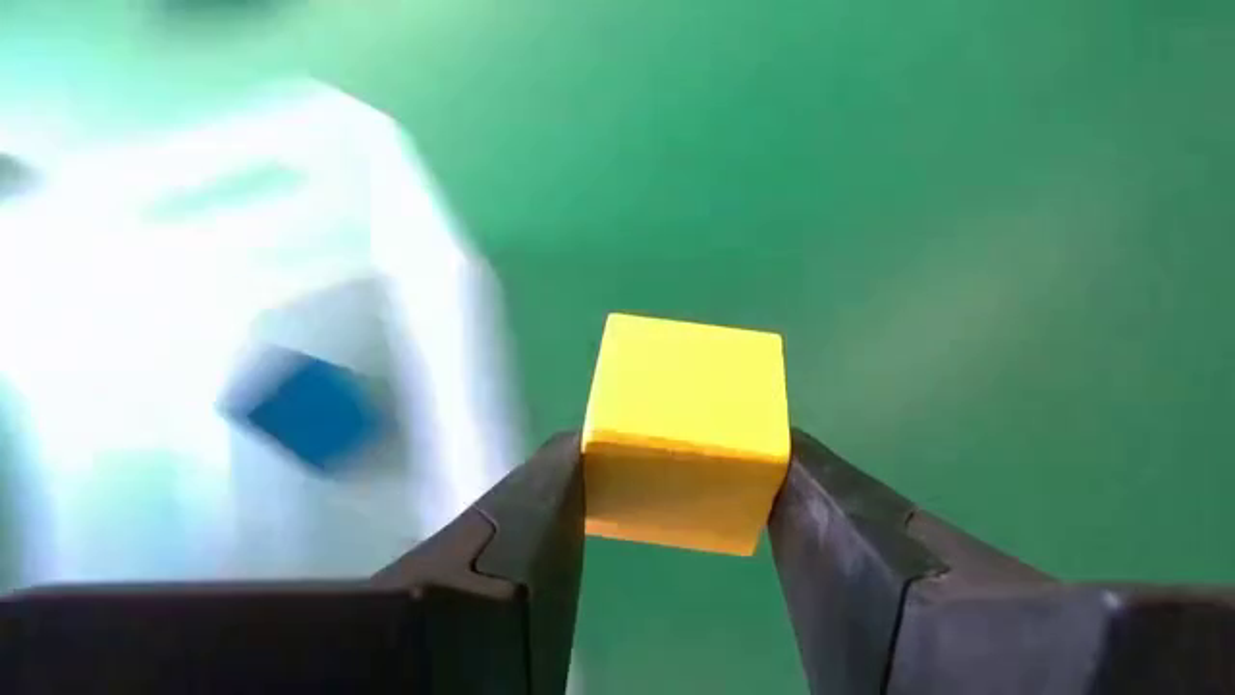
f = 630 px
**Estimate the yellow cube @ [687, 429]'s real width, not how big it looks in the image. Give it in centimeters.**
Somewhere near 2.9 cm.

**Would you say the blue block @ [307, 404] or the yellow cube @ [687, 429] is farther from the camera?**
The farther one is the blue block.

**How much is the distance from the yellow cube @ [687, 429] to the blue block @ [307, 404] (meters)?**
My estimate is 0.175 m.

